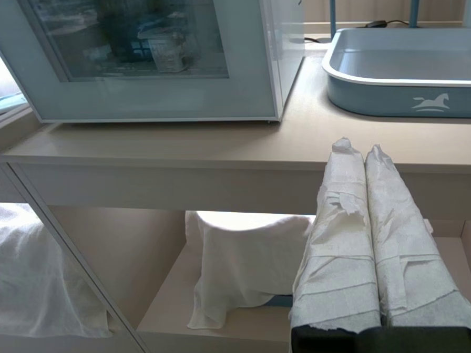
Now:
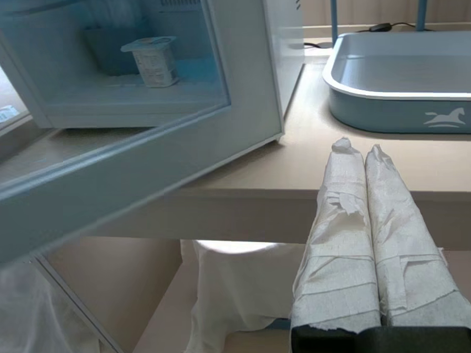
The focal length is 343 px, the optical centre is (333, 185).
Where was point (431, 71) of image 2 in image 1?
[422, 64]
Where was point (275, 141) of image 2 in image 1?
[277, 121]
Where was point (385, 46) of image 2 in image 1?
[379, 41]
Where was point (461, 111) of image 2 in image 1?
[446, 96]
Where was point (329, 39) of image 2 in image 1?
[328, 35]
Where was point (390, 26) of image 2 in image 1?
[385, 23]
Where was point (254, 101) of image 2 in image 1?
[259, 83]
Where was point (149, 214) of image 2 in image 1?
[162, 184]
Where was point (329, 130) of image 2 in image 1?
[326, 114]
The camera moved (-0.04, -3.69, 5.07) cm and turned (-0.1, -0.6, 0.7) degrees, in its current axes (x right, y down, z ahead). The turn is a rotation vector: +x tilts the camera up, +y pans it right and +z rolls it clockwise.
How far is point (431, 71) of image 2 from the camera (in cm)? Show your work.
Match in image 1: (422, 64)
Lens distortion: small
With the camera's turn undone = (422, 64) rotated by (0.1, 0.6, -0.7) degrees = (424, 62)
Disparity in y = 62 - 71 = -9 px, too small to triangulate
Depth ≈ 69.0 cm
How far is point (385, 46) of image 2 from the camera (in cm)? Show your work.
Match in image 1: (379, 41)
Lens distortion: small
With the camera's turn undone = (379, 41) rotated by (0.1, 0.6, -0.7) degrees = (381, 40)
Disparity in y = 40 - 46 = -6 px, too small to triangulate
Depth ≈ 74.3 cm
